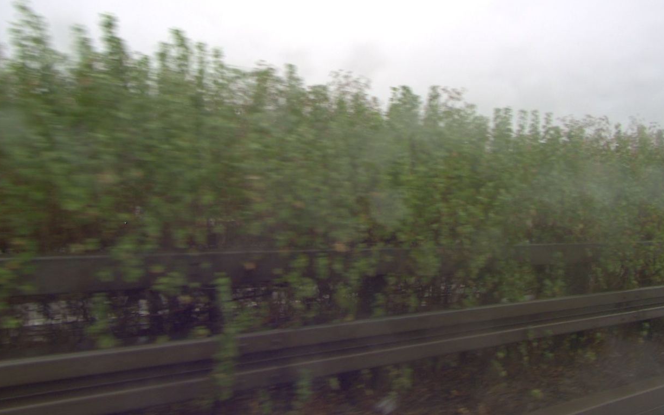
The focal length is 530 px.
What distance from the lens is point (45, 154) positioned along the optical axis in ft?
6.93

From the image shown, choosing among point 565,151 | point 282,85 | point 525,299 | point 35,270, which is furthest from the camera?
point 565,151

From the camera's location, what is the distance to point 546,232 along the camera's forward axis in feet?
16.7

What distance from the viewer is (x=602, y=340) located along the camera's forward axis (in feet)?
17.4

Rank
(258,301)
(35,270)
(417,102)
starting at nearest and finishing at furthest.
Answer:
(35,270) < (258,301) < (417,102)

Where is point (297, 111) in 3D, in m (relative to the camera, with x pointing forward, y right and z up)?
(3.28, -0.22, 0.57)

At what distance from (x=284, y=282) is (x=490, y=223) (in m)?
1.56

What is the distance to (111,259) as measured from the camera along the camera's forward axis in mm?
2360

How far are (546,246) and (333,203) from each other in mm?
2575

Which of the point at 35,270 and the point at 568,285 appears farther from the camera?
the point at 568,285

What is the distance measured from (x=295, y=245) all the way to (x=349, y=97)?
960 mm

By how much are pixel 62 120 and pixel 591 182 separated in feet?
14.0

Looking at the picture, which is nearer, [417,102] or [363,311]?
[363,311]

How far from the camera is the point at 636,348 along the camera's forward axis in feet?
18.1

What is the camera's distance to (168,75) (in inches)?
103

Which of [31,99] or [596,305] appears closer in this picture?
[31,99]

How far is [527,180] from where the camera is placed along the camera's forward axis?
480 centimetres

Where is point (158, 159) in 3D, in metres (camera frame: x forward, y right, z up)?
(2.56, -0.86, 0.23)

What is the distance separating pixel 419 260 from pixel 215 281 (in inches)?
50.5

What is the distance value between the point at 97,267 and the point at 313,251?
1214mm

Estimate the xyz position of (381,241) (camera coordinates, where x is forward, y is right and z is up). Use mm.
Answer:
(3493, 309, -212)

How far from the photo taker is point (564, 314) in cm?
486

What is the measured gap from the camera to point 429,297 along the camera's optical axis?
411cm
